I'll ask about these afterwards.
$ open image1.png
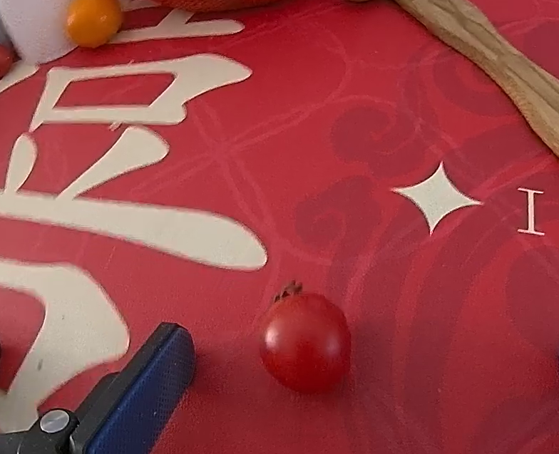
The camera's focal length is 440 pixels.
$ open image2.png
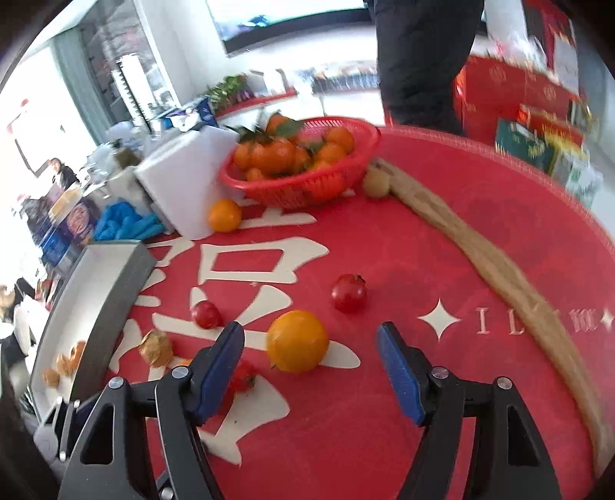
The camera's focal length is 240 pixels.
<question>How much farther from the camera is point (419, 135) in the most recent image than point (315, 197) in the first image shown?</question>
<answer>0.143 m</answer>
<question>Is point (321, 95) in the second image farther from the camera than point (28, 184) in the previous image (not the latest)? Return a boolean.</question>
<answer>true</answer>
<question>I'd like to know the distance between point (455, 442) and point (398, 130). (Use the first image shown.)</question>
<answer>~0.106 m</answer>
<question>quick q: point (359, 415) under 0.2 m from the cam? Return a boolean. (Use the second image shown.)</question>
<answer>true</answer>
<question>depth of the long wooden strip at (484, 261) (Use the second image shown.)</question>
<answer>~0.135 m</answer>
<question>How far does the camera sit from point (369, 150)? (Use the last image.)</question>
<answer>~0.177 m</answer>
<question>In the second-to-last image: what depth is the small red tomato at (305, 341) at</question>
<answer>~0.097 m</answer>
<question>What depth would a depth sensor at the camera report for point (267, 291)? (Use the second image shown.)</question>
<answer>~0.173 m</answer>
